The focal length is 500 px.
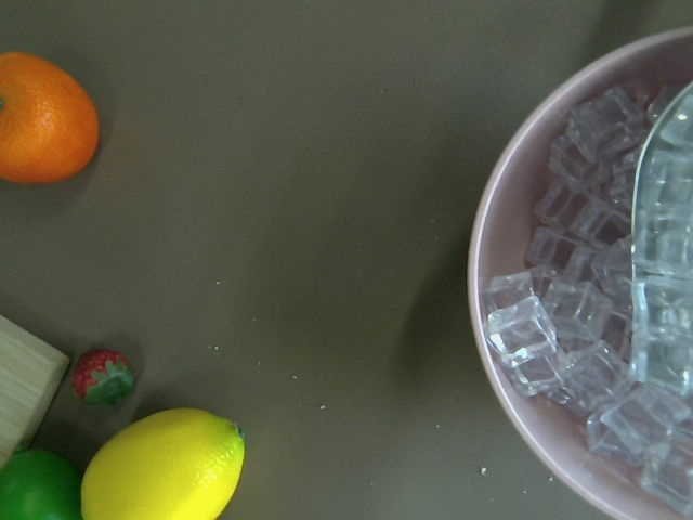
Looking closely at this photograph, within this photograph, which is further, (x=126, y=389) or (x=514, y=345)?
(x=126, y=389)

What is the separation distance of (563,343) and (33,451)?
29.9cm

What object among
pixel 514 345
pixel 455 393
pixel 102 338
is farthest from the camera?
pixel 102 338

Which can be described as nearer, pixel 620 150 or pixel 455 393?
pixel 620 150

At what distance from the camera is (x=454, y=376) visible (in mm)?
294

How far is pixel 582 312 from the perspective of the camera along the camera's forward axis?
0.232m

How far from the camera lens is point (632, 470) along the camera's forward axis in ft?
0.731

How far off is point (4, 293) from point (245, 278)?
16.2 cm

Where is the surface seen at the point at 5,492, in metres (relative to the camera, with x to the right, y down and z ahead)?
(-0.183, 0.125, 0.266)

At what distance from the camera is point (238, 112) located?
1.030 feet

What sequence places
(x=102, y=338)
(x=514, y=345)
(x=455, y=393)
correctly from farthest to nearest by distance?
1. (x=102, y=338)
2. (x=455, y=393)
3. (x=514, y=345)

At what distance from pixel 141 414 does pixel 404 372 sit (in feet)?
0.545

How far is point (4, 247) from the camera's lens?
327 mm

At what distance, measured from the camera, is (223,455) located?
266 mm

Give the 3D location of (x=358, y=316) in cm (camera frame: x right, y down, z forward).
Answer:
(0.7, 3.5, 30.1)

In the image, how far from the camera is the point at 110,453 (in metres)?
0.260

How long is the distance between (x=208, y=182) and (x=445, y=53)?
0.542 feet

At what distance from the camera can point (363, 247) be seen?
303 millimetres

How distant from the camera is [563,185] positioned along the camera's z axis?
25.5 centimetres

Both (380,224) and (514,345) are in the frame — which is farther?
(380,224)

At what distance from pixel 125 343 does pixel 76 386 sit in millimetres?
38

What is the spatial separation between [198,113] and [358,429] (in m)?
0.219

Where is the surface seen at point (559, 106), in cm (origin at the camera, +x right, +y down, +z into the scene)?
(8.7, -6.3, 20.7)
